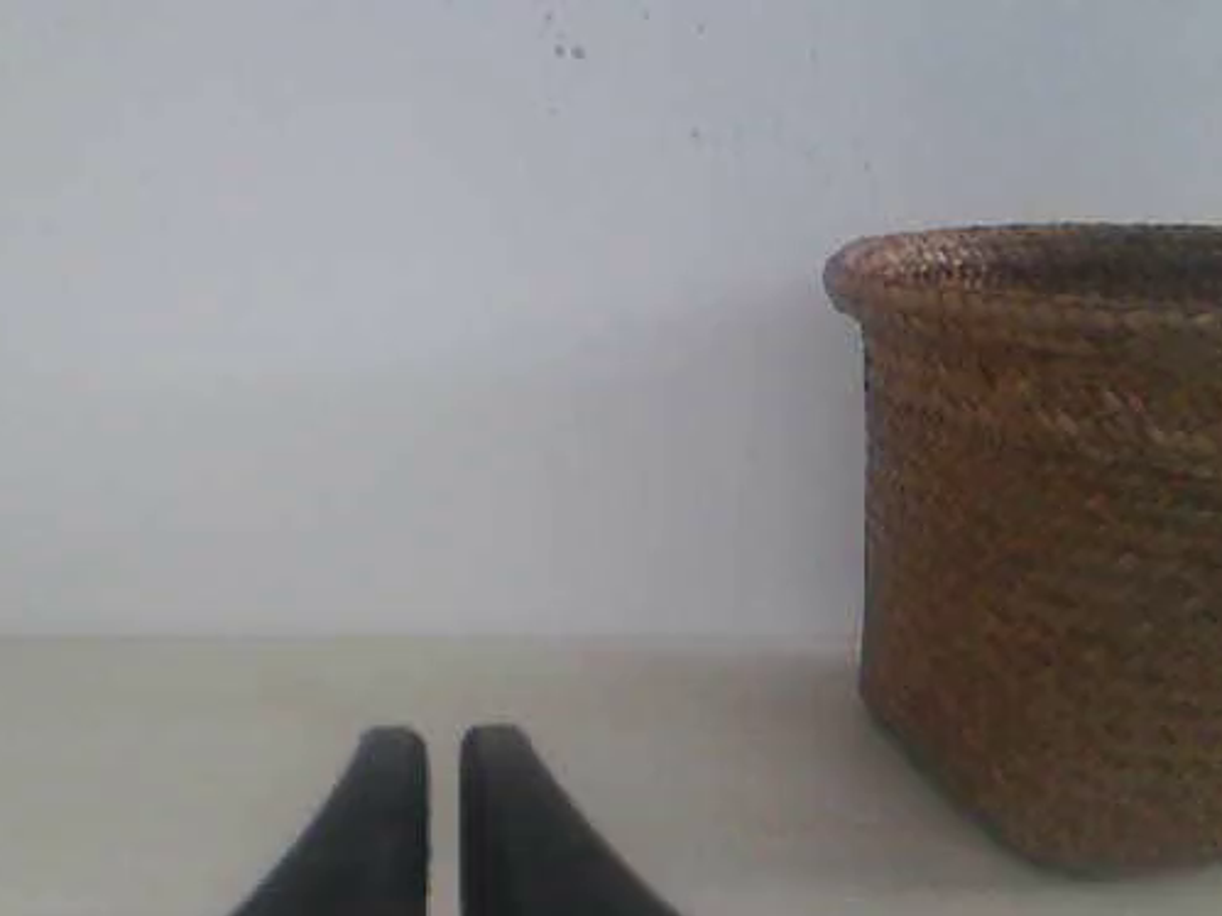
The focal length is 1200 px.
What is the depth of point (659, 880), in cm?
48.5
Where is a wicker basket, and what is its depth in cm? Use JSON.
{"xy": [1054, 542], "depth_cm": 45.2}
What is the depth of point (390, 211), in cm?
61.9
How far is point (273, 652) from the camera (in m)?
0.683
